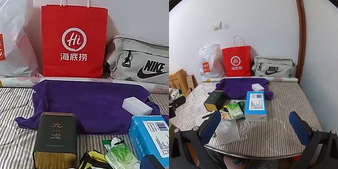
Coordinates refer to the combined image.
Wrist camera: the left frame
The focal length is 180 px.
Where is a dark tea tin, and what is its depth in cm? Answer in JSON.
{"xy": [55, 141], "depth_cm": 32.7}
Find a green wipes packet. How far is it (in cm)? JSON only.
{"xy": [122, 161], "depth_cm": 30.5}
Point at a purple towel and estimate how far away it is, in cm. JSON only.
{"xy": [86, 103], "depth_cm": 54.1}
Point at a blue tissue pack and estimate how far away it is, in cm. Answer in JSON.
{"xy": [157, 145], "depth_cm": 32.4}
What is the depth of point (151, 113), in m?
0.48
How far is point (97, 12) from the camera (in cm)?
54.0
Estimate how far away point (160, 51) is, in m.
0.61
